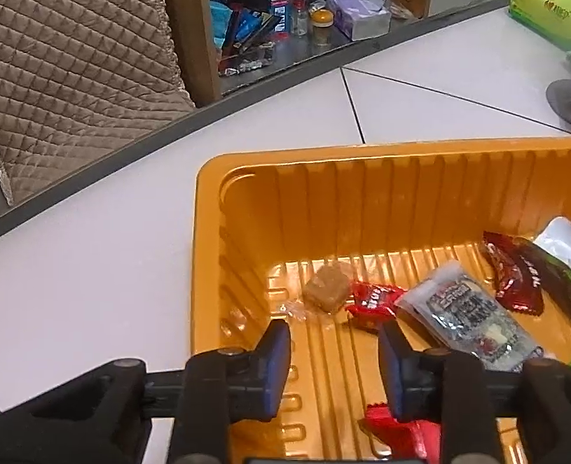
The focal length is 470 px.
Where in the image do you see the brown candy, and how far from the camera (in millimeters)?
[326, 288], 262 millimeters

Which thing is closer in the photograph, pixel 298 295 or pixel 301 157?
pixel 301 157

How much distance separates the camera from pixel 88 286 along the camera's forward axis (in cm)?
28.3

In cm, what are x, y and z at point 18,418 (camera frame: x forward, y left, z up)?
(6.9, 4.7, -3.3)

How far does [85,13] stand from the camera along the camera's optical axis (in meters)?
0.75

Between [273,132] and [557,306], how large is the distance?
24.1 cm

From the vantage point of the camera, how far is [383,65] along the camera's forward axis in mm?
418

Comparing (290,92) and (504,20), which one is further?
(504,20)

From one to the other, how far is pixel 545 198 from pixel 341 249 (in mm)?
136

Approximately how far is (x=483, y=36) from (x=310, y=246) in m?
0.35

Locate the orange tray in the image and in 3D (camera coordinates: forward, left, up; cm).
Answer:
(411,156), at (24.8, -6.8, 4.1)

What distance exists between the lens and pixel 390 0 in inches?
41.92

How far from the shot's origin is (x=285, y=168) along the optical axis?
0.25m

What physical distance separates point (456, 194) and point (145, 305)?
0.20 meters

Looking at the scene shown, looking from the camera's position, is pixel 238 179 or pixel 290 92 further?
pixel 290 92

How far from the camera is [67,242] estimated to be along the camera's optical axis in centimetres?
30.4

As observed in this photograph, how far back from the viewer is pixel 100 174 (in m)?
0.34

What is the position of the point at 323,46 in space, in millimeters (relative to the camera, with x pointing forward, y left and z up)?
(986, -79, 406)

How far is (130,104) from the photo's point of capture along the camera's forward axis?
0.92 m
